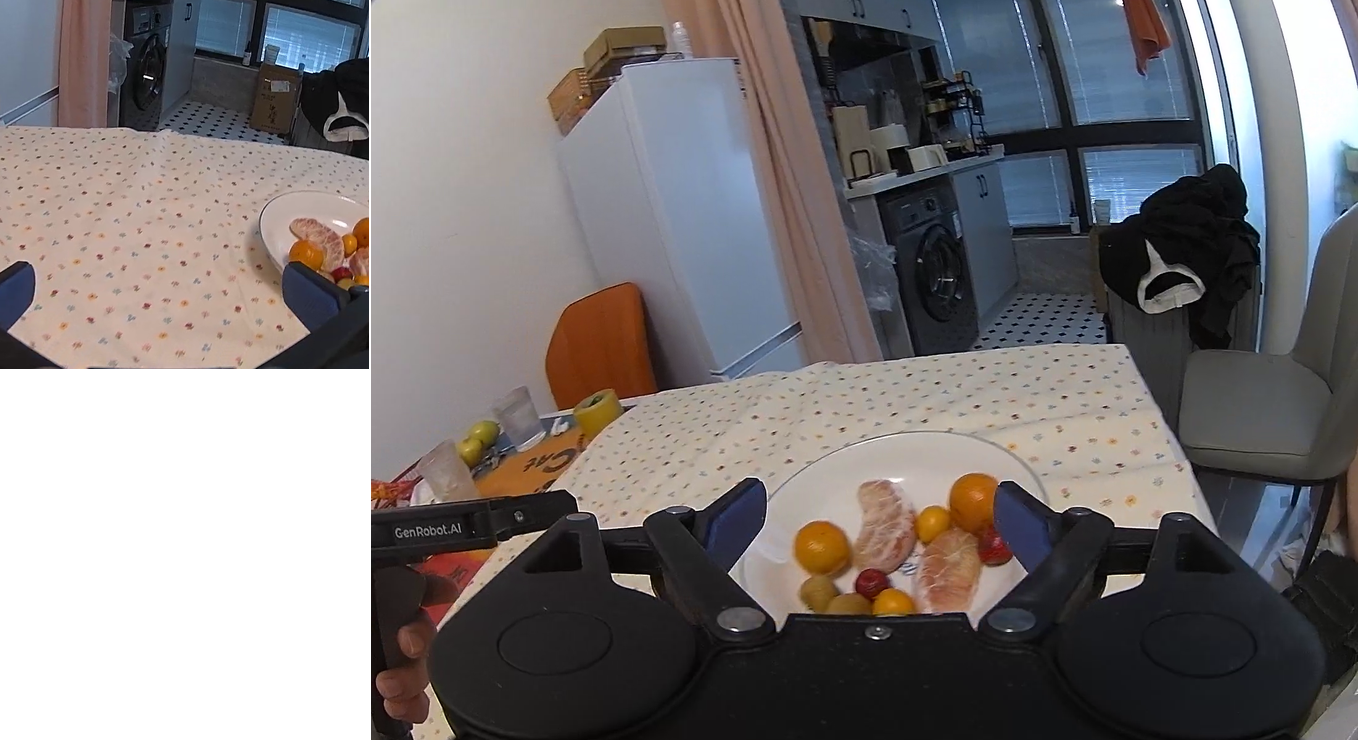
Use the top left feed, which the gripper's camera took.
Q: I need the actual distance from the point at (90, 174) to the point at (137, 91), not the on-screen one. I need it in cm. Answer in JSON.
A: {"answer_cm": 150.6}
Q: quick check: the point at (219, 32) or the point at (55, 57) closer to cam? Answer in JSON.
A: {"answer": "point at (55, 57)"}
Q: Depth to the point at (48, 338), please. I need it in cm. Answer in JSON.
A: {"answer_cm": 29.8}
